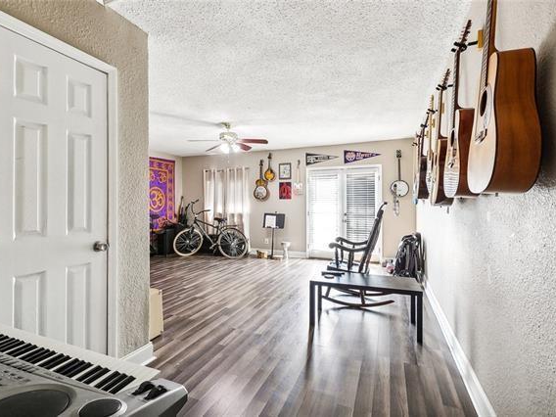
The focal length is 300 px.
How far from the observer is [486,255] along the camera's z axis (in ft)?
5.14

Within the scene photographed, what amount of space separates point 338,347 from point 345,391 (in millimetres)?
550

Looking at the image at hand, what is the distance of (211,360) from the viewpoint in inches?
82.1

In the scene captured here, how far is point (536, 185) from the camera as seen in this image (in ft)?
3.38

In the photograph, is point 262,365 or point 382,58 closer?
point 262,365

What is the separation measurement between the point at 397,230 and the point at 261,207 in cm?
289

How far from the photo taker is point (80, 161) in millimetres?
1664

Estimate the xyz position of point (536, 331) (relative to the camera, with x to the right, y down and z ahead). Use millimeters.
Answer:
(874, 416, 1040)

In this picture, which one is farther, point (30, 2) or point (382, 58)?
point (382, 58)

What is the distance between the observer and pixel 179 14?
1.97 m

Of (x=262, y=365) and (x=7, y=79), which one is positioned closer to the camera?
(x=7, y=79)

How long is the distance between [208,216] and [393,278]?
514 centimetres

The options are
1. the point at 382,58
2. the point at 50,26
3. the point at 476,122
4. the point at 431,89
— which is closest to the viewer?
the point at 476,122

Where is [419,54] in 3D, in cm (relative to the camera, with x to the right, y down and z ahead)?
(117, -128, 252)

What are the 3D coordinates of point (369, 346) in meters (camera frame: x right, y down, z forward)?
(0.71, 1.08, 2.36)

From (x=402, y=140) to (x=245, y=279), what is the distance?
3.91 metres

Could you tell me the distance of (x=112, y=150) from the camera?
5.99ft

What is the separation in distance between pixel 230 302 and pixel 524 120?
3016mm

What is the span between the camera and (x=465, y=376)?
6.16ft

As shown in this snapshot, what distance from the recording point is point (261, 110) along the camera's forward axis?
3915 millimetres

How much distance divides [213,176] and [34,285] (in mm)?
5816

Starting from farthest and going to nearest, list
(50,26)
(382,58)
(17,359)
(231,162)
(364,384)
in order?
(231,162)
(382,58)
(364,384)
(50,26)
(17,359)

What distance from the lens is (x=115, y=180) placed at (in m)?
1.84
